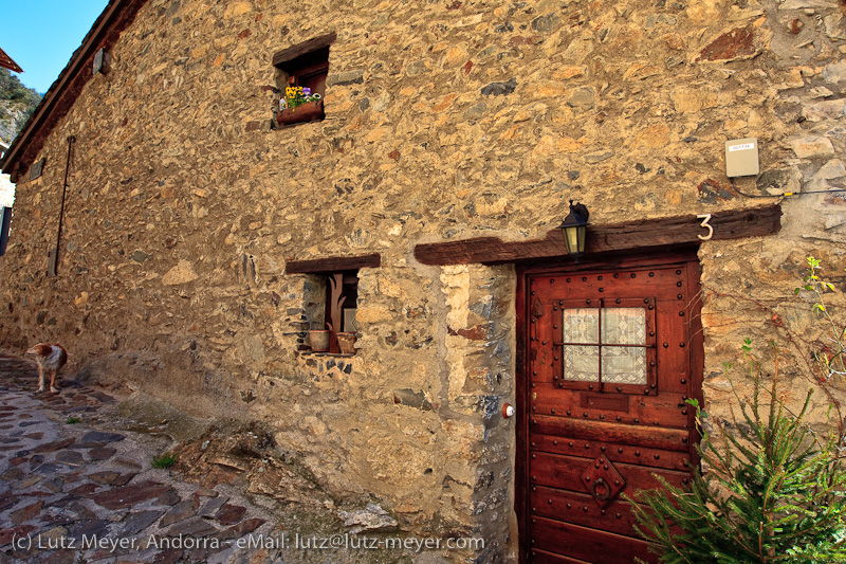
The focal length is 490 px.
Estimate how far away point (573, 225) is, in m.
2.605
